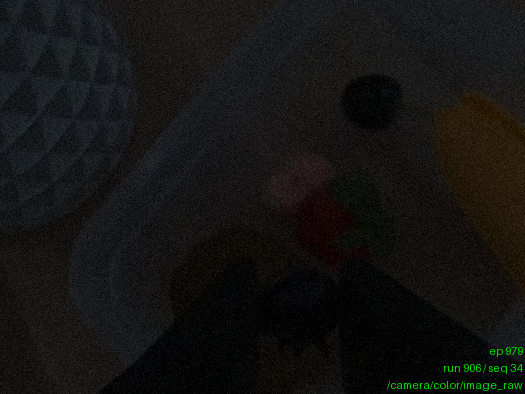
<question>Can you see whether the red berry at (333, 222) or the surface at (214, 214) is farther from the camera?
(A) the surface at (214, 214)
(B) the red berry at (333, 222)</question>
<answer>A</answer>
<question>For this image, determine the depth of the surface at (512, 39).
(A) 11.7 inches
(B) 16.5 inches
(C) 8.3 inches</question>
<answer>C</answer>
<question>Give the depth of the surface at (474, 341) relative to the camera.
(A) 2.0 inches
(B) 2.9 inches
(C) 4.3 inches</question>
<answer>B</answer>
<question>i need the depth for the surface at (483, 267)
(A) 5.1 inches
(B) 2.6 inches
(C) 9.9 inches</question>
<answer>C</answer>
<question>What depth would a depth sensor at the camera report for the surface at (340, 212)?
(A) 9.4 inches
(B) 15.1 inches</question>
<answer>A</answer>
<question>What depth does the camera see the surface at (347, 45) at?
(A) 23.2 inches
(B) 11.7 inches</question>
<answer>B</answer>
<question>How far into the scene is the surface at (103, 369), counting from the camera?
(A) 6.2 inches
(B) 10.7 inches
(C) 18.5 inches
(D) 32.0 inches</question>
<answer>B</answer>
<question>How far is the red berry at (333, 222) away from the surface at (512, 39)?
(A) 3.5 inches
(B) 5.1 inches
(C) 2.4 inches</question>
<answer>A</answer>
